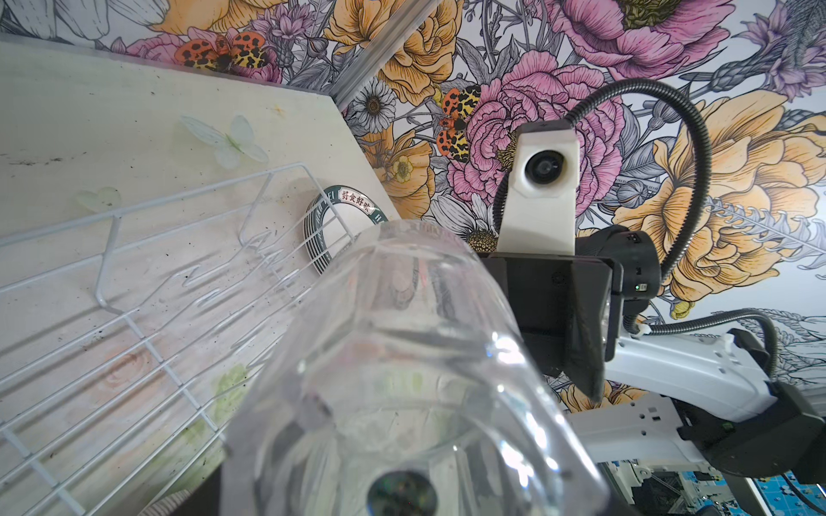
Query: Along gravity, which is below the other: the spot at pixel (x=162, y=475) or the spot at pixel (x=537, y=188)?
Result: the spot at pixel (x=162, y=475)
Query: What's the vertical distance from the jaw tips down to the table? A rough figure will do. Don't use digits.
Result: twenty-eight centimetres
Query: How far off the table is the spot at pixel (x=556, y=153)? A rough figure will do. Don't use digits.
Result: thirty-six centimetres
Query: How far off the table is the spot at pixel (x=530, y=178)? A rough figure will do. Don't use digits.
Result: thirty-four centimetres
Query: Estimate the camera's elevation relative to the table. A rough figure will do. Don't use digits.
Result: thirty-five centimetres
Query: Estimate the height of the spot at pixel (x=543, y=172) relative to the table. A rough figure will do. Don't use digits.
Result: thirty-four centimetres
